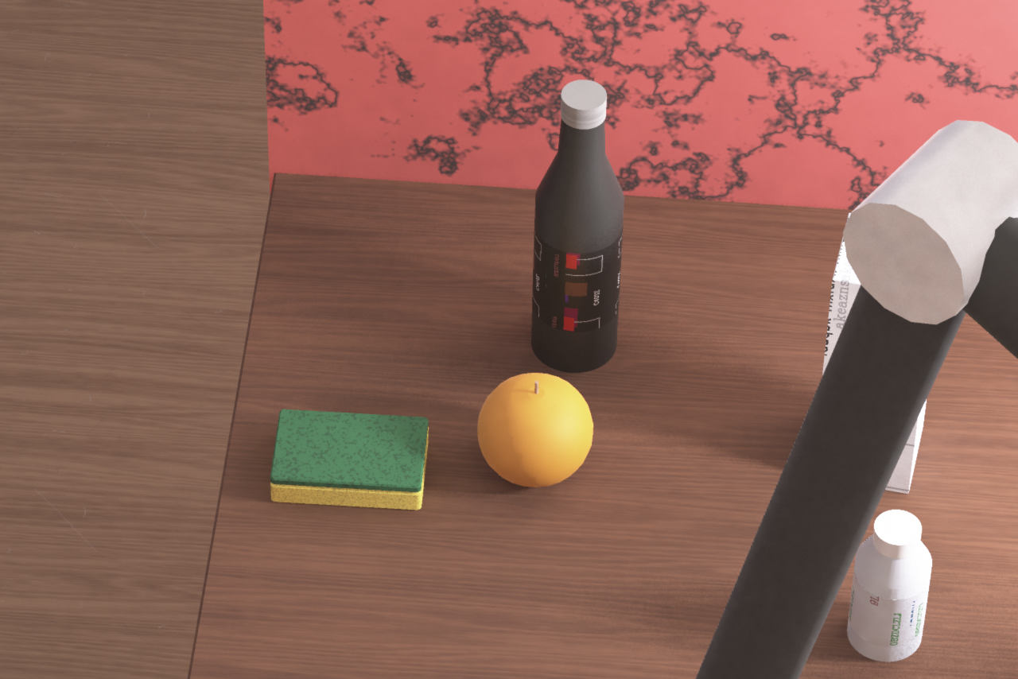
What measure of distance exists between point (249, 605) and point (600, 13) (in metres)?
0.52

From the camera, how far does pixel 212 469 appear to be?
146.26 inches

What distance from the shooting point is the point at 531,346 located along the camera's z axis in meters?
2.81

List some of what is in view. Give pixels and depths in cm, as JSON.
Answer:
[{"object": "bottle", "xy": [577, 241], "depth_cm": 270.3}]

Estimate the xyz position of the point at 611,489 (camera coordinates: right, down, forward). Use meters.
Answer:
(0.069, 0.101, 2.716)

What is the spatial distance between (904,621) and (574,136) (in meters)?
0.39

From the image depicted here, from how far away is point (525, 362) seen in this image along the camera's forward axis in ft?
9.19

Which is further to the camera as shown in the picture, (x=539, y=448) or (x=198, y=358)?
(x=198, y=358)

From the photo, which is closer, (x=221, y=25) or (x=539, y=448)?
(x=539, y=448)

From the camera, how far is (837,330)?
2.62 m

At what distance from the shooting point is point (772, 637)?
2156 millimetres

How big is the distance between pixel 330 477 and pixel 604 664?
9.04 inches

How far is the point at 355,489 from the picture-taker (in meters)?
2.69

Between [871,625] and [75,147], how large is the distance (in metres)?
1.62

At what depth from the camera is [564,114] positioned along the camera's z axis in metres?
2.65

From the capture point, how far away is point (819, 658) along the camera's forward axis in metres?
2.61

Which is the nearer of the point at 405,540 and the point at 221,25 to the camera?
the point at 405,540

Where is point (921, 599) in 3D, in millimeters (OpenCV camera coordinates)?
(264, 167, 2583)
